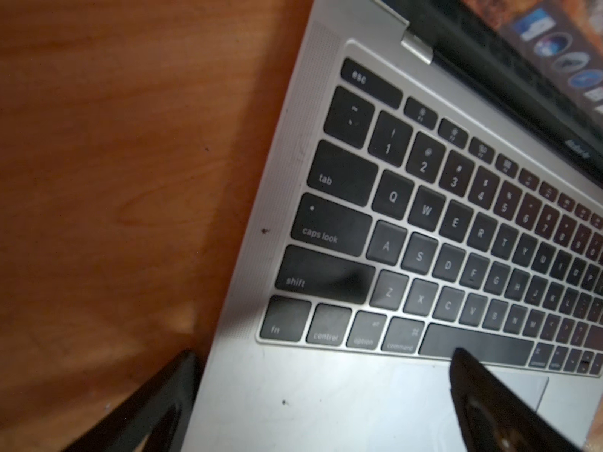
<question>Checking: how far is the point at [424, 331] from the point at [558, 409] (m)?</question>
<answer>Roughly 0.17 meters in a straight line.</answer>
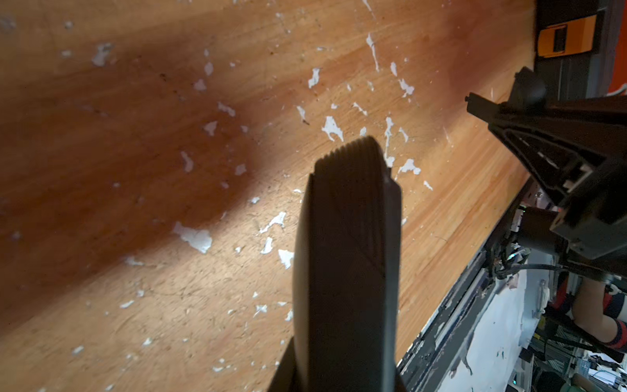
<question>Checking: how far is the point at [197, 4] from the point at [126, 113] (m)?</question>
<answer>Roughly 0.05 meters in a straight line.</answer>
